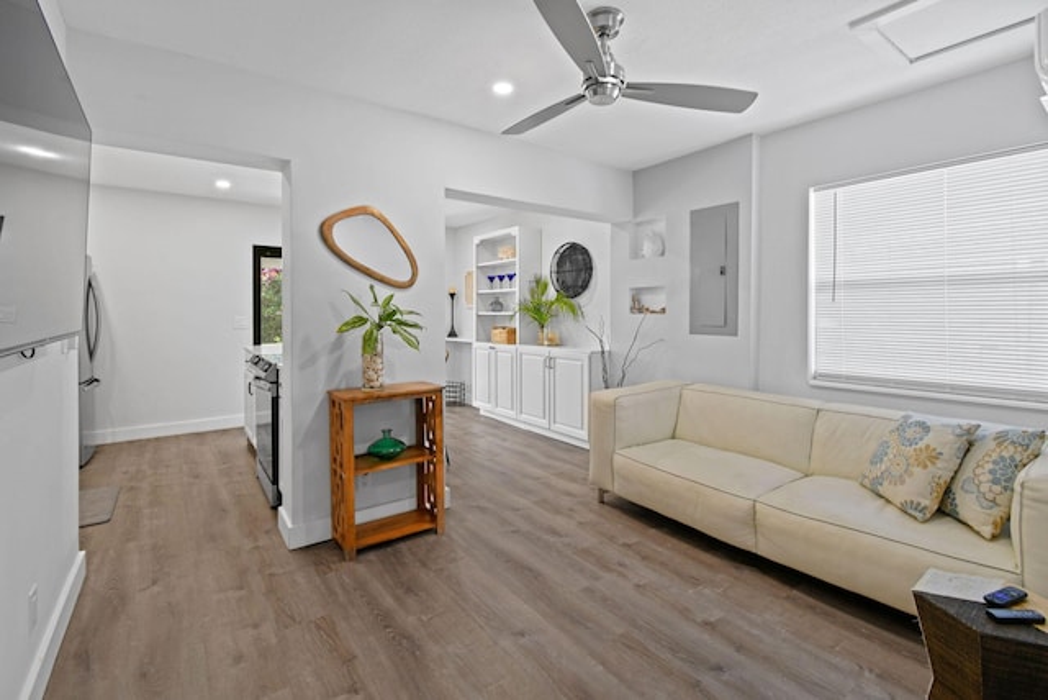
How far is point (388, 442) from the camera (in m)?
2.98
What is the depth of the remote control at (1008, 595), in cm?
135.8
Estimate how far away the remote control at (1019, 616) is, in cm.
127.5
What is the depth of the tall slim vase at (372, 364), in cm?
292.6
